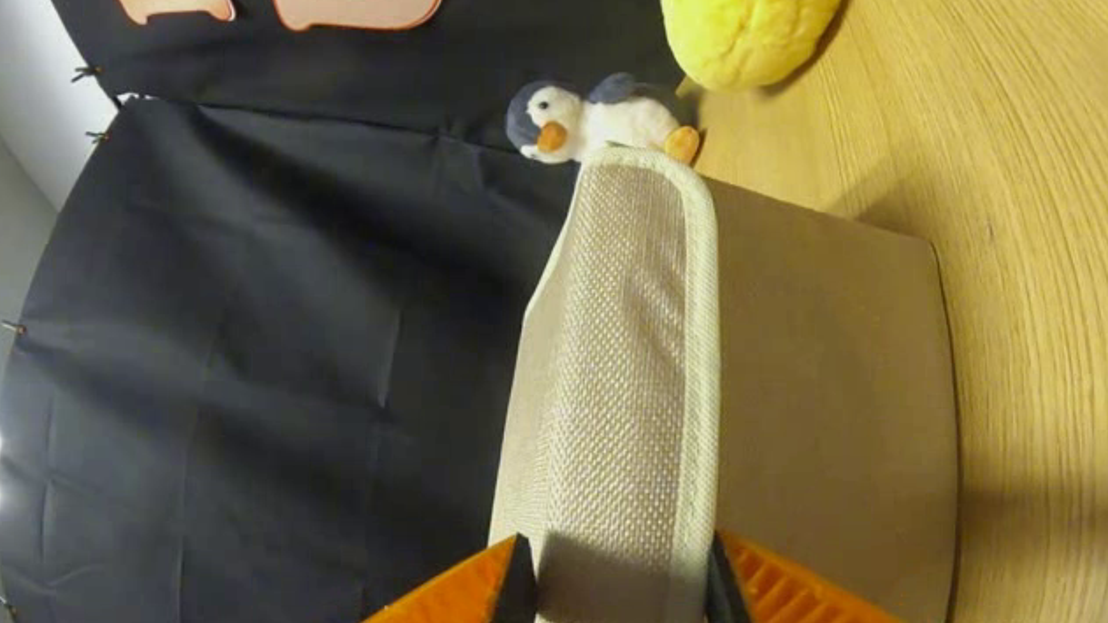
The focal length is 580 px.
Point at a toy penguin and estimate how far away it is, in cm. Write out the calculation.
Pixel: (562, 121)
Endpoints: (506, 117), (676, 119)
Size in pixels = sqrt((676 - 506)**2 + (119 - 117)**2) = 170 px
Real size ~ 18.6 cm
Distance from the camera = focal length * real size / size in pixels = 580 * 18.6 / 170 = 63.5 cm
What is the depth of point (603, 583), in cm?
12.7
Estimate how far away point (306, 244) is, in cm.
100.3
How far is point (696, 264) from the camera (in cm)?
16.3
